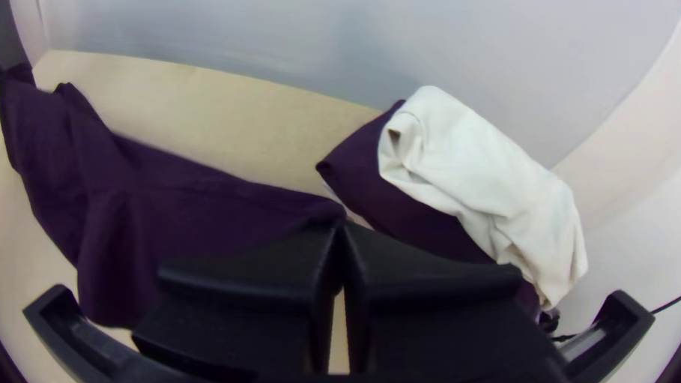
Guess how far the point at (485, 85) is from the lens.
around 42.1 centimetres

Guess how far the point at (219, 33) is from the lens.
around 39.7 centimetres

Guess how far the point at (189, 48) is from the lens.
around 42.4 centimetres

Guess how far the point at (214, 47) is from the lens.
around 42.4 centimetres

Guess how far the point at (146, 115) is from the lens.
around 27.6 centimetres

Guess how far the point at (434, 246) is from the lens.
around 22.2 centimetres

